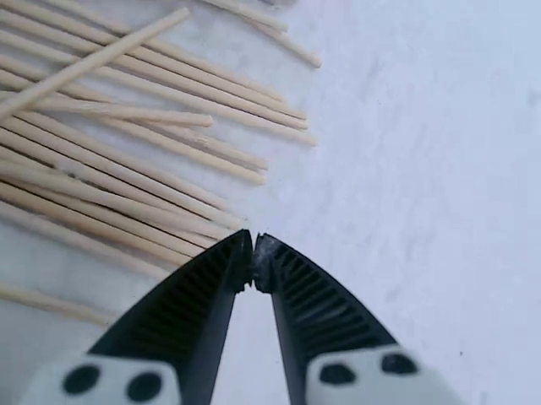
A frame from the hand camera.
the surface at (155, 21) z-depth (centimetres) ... 19.6
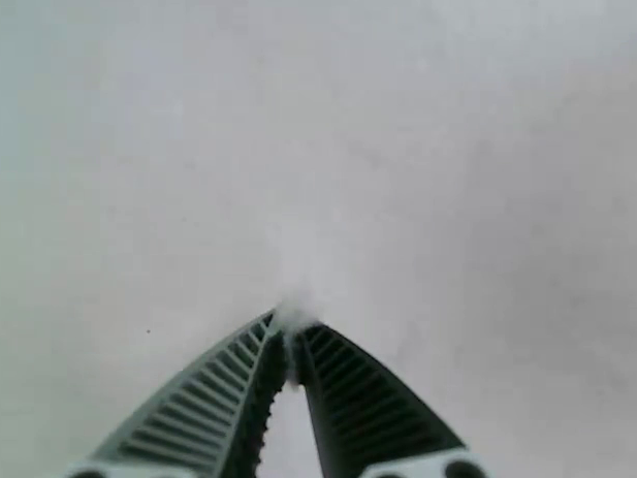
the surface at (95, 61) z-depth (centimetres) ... 12.1
